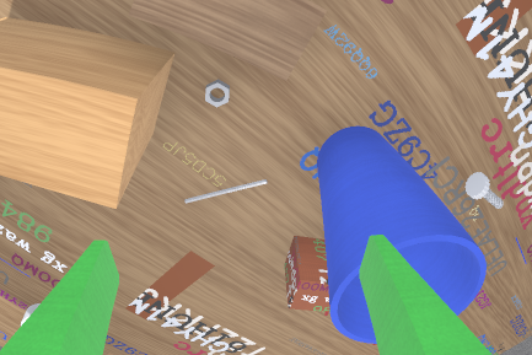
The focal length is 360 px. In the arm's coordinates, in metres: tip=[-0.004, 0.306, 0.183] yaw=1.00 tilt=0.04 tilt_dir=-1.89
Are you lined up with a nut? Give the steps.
Nut: pixel (211, 97)
Going straight down, the gripper lands at: (243, 97)
Gap right in the image: about -0.017 m
Gap up in the image: about 0.001 m
Image right, in the arm's axes = (cos(yaw), sin(yaw)) = (cos(1.00), sin(1.00)) = (0.540, 0.841)
Image up, in the arm's axes = (-sin(yaw), cos(yaw)) = (-0.841, 0.540)
Move = gap right * image right + gap up * image up = -0.017 * (0.540, 0.841) + 0.001 * (-0.841, 0.540) = (-0.010, -0.014) m
Target = tip + move = (-0.004, 0.306) + (-0.010, -0.014) = (-0.014, 0.292) m
Length of the move = sqrt((-0.010)^2 + (-0.014)^2) = 0.017 m
Lined up (within 0.02 m)? 0.017 < 0.02, so yes
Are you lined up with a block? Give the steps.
Block: pixel (43, 105)
Going straight down, the gripper lands at: (243, 97)
Gap right in the image: about -0.075 m
Gap up in the image: about 0.030 m (measured in the arm's xy plane; from this camera angle, the point appears below the landing spot)
Image right, in the arm's axes = (cos(yaw), sin(yaw)) = (cos(1.00), sin(1.00)) = (0.540, 0.841)
Image up, in the arm's axes = (-sin(yaw), cos(yaw)) = (-0.841, 0.540)
Move = gap right * image right + gap up * image up = -0.075 * (0.540, 0.841) + 0.030 * (-0.841, 0.540) = (-0.066, -0.047) m
Target = tip + move = (-0.004, 0.306) + (-0.066, -0.047) = (-0.070, 0.259) m
Length of the move = sqrt((-0.066)^2 + (-0.047)^2) = 0.081 m
Lined up (within 0.02 m)? 0.081 >= 0.02, so no
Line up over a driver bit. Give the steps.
Driver bit: pixel (225, 191)
Going straight down, the gripper lands at: (243, 97)
Gap right in the image: about -0.012 m
Gap up in the image: about -0.064 m
Image right, in the arm's axes = (cos(yaw), sin(yaw)) = (cos(1.00), sin(1.00)) = (0.540, 0.841)
Image up, in the arm's axes = (-sin(yaw), cos(yaw)) = (-0.841, 0.540)
Move = gap right * image right + gap up * image up = -0.012 * (0.540, 0.841) + (-0.064) * (-0.841, 0.540) = (0.047, -0.045) m
Target = tip + move = (-0.004, 0.306) + (0.047, -0.045) = (0.043, 0.261) m
Length of the move = sqrt(0.047^2 + (-0.045)^2) = 0.065 m
Lined up already (within 0.02 m)? 0.065 >= 0.02, so no
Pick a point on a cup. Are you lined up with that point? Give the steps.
Cup: pixel (393, 210)
Going straight down, the gripper lands at: (243, 97)
Gap right in the image: about 0.059 m
Gap up in the image: about -0.010 m
Image right, in the arm's axes = (cos(yaw), sin(yaw)) = (cos(1.00), sin(1.00)) = (0.540, 0.841)
Image up, in the arm's axes = (-sin(yaw), cos(yaw)) = (-0.841, 0.540)
Move = gap right * image right + gap up * image up = 0.059 * (0.540, 0.841) + (-0.010) * (-0.841, 0.540) = (0.040, 0.044) m
Target = tip + move = (-0.004, 0.306) + (0.040, 0.044) = (0.036, 0.350) m
Length of the move = sqrt(0.040^2 + 0.044^2) = 0.059 m
Lined up (within 0.02 m)? 0.059 >= 0.02, so no
